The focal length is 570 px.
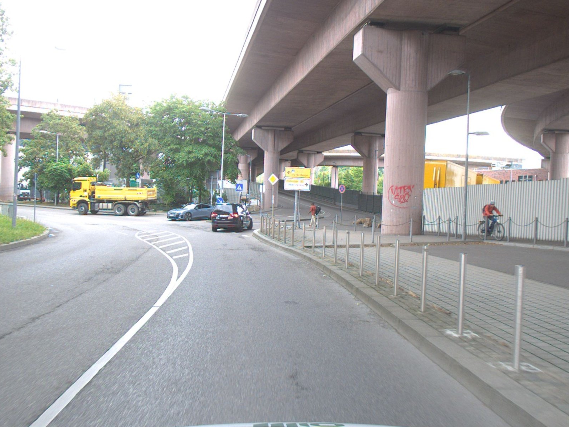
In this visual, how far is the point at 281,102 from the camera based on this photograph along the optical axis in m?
54.4

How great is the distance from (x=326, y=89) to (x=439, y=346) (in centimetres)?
4281

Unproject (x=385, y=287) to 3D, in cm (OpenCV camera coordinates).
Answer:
(186, 131, 1067)

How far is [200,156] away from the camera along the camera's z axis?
59.2 meters

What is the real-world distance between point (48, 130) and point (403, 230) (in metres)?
56.8

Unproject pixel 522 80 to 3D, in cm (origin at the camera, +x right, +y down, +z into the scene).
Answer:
(1681, -896, 4100)

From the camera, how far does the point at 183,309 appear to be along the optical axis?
8830 millimetres

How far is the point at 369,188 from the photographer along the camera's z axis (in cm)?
7758

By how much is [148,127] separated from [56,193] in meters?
15.8

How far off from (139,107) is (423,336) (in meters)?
60.9

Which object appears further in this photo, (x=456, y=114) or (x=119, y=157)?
(x=119, y=157)

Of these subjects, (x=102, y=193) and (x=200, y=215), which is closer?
(x=200, y=215)

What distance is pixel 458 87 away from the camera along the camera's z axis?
48.0 m

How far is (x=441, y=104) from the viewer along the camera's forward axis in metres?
52.7

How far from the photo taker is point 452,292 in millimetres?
10758

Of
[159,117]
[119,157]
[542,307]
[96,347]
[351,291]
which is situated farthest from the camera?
[119,157]

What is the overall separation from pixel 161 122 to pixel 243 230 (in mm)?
30100

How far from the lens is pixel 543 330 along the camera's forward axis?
7.46 metres

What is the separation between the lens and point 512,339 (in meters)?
6.99

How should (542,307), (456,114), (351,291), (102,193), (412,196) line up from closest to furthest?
(542,307)
(351,291)
(412,196)
(102,193)
(456,114)

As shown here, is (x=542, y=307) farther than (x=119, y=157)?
No

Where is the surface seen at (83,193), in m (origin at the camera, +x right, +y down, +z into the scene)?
(-19.04, -1.86, 53.86)

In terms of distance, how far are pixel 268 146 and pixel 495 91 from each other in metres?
35.5
